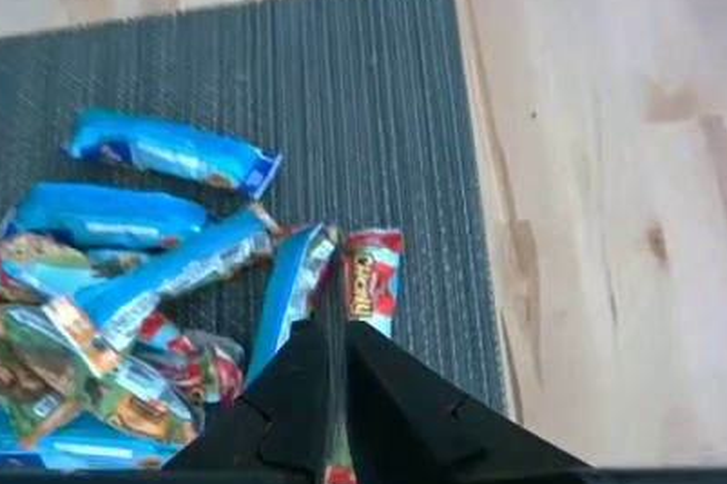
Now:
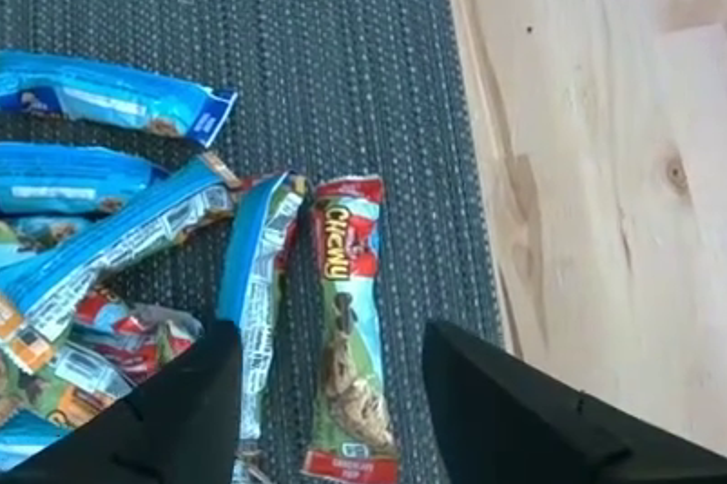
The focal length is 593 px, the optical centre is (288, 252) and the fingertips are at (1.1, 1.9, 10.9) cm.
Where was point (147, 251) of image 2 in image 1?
[202, 282]
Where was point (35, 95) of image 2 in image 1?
[111, 147]
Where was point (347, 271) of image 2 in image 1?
[369, 308]
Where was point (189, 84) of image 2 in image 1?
[242, 145]
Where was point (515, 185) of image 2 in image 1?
[517, 245]
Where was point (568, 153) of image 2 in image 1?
[563, 220]
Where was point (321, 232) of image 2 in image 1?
[349, 275]
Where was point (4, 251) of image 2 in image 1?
[80, 275]
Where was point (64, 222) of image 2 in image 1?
[129, 254]
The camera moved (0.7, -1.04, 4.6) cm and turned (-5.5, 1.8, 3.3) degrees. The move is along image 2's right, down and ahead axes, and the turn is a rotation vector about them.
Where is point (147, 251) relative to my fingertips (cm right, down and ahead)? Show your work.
Same point in image 1: (202, 282)
Lens distortion: small
Corrected for the turn = (202, 282) rotated by (5.5, -1.8, -3.3) degrees = (183, 231)
Disparity in x = 183 - 147 = 36 px
Pixels from centre = 183 - 288 = -105 px
Depth = (focal length × move right - pixels from centre × move ahead) / disparity = (593 × 0.7 - (-105) × 4.6) / 36 = (415.1 - (-483)) / 36 = 898.1 / 36 = 24.9 cm
Right of the camera = (x - centre x) × depth / focal length = (147 - 288) × 24.9 / 593 = -5.9 cm
Down from the camera = (y - centre y) × depth / focal length = (251 - 252) × 24.9 / 593 = 0.0 cm
Offset = (right, down, depth) - fingertips = (-5.9, 0.0, 24.9) - (1.1, 1.9, 10.9) = (-7.0, -1.9, 14.0) cm
Is that point where the fingertips would close? no
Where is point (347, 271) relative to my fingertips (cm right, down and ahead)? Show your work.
Same point in image 1: (369, 308)
Lens distortion: small
Corrected for the turn = (369, 308) rotated by (5.5, -1.8, -3.3) degrees = (351, 247)
Disparity in y = 247 - 271 = -24 px
Pixels from centre = 247 - 252 = -5 px
Depth = (focal length × move down - pixels from centre × move ahead) / disparity = (593 × (-1.04) - (-5) × 4.6) / (-24) = (-616.72 - (-23)) / (-24) = -593.72 / (-24) = 24.7 cm
Right of the camera = (x - centre x) × depth / focal length = (347 - 288) × 24.7 / 593 = 2.5 cm
Down from the camera = (y - centre y) × depth / focal length = (271 - 252) × 24.7 / 593 = 0.8 cm
Offset = (right, down, depth) - fingertips = (2.5, 0.8, 24.7) - (1.1, 1.9, 10.9) = (1.4, -1.1, 13.8) cm
Is that point where the fingertips would close? no
